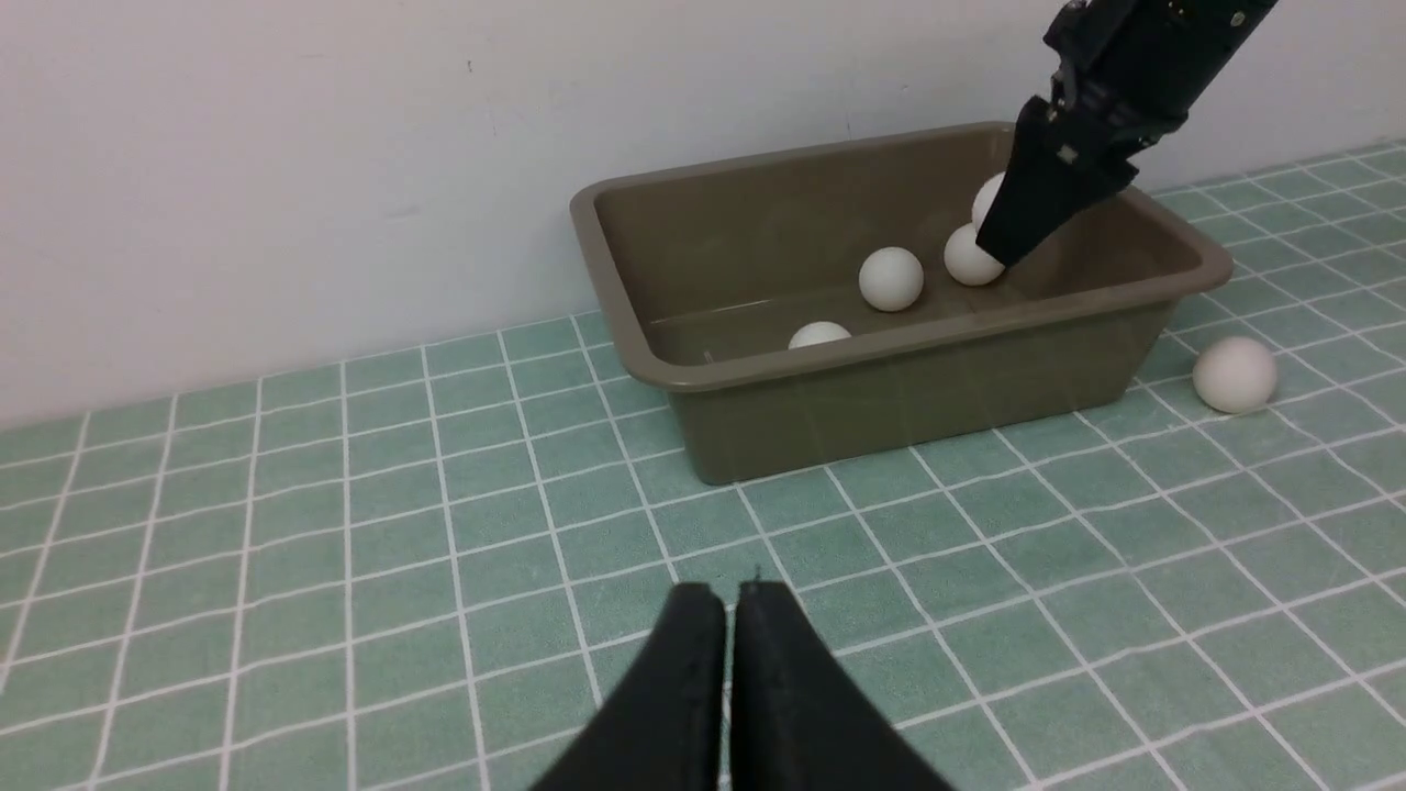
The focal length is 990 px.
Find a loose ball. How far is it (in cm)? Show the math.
Pixel: (1236, 375)
Opposite edges: (1234, 336), (1234, 414)
Apparent size = 414 - 336 = 78 px
Actual size ≈ 4.1 cm
Depth = focal length × actual size / apparent size = 990 × 4.1 / 78 = 52.0 cm
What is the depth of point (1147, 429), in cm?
52.3
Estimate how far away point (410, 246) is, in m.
0.592
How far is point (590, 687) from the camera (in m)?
0.405
